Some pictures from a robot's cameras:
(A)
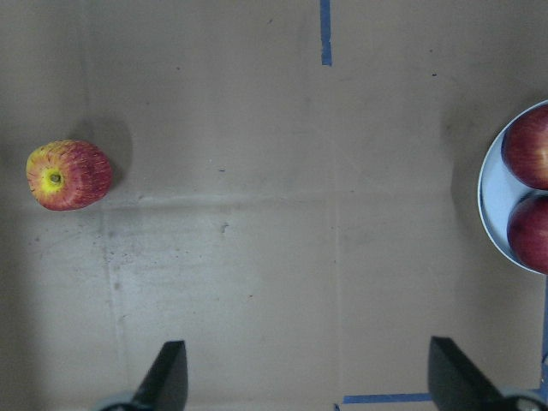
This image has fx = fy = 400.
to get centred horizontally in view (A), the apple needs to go right.
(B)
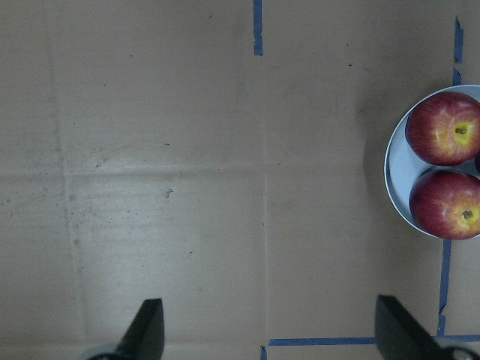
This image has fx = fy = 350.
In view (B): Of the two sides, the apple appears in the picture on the right.
